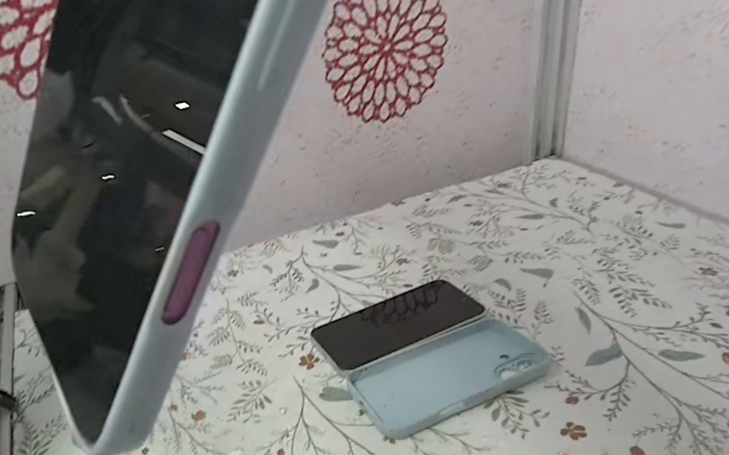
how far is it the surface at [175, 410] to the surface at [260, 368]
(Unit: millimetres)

81 millimetres

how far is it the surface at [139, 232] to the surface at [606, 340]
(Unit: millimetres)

489 millimetres

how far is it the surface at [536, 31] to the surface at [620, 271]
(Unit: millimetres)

386 millimetres

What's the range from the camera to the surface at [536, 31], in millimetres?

901 millimetres

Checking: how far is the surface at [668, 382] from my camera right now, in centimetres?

49.5 centimetres

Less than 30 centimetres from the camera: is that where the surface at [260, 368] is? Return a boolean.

false

